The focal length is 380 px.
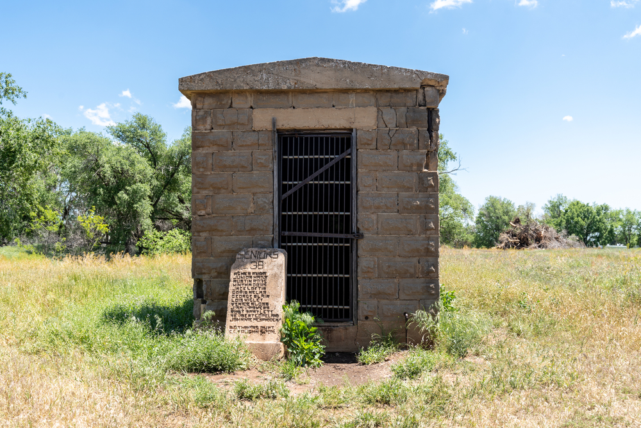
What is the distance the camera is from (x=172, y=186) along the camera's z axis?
2431cm

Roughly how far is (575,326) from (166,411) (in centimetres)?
575

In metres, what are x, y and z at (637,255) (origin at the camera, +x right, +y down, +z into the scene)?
(13.48, 1.74, 16.23)

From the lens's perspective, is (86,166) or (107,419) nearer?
(107,419)

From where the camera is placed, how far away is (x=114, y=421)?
10.1ft

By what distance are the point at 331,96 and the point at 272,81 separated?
90 centimetres

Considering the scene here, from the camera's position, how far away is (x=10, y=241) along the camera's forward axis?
27.3m

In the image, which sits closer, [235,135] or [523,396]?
[523,396]

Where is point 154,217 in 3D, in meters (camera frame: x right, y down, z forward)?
(-10.29, 0.20, 23.72)

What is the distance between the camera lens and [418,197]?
18.6 ft

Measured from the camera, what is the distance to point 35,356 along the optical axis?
4562 millimetres

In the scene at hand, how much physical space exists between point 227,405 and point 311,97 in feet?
14.0

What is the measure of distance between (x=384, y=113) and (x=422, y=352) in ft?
11.3

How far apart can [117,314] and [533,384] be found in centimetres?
596

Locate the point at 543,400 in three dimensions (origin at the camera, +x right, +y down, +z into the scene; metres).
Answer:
(2.17, 1.82, 3.72)

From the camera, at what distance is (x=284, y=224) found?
233 inches

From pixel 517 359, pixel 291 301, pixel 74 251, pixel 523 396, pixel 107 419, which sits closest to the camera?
pixel 107 419

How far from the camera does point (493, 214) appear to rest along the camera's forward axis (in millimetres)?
47000

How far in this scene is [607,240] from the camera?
2082 inches

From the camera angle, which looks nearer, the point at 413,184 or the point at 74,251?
the point at 413,184

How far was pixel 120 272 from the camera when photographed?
1027 cm

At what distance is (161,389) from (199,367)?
648mm

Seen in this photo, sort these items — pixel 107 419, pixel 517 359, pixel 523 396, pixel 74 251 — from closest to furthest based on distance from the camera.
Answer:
pixel 107 419 → pixel 523 396 → pixel 517 359 → pixel 74 251
